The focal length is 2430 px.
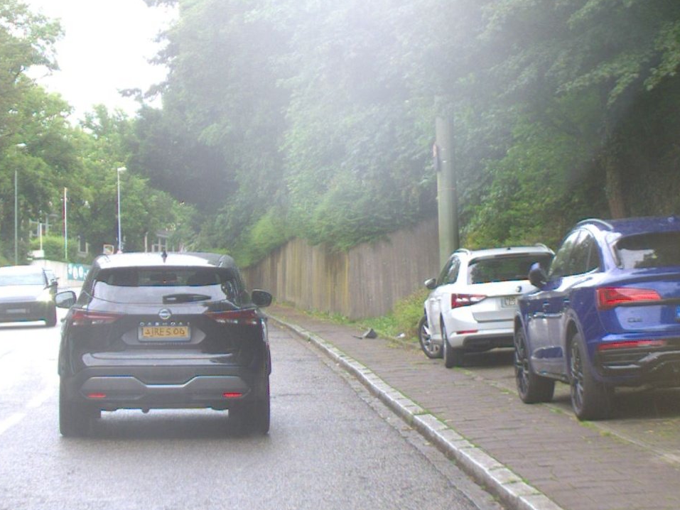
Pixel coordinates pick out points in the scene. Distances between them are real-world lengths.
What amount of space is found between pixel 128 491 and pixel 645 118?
1944 centimetres

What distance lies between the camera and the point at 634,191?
34.0 m

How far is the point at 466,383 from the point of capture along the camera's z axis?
2769 centimetres

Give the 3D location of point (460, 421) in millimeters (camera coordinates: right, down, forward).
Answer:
(1057, 1456, 21467)

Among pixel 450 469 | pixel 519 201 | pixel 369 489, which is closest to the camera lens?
pixel 369 489

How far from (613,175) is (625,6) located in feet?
20.3

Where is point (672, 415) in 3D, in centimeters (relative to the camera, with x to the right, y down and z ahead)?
(280, 134, 2063)

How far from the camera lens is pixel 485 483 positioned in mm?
16942

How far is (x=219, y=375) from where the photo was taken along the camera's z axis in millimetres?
19987

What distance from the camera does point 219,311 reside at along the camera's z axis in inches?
790

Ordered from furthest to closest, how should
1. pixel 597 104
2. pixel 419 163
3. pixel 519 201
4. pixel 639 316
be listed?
pixel 419 163 > pixel 519 201 > pixel 597 104 > pixel 639 316

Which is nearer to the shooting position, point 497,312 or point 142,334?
point 142,334

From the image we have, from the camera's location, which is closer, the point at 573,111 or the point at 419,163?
the point at 573,111

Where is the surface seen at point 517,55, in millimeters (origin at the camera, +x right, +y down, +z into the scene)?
(2429, -2715, 33404)

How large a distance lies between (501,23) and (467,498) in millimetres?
17571

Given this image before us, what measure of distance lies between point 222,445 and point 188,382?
25.8 inches

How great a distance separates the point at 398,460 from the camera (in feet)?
61.9

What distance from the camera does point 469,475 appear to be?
1741 centimetres

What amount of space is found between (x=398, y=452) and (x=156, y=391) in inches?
80.6

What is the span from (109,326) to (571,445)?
3983 mm

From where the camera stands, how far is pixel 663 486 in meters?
15.1

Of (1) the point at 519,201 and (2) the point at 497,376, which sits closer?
(2) the point at 497,376

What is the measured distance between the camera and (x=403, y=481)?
55.6ft
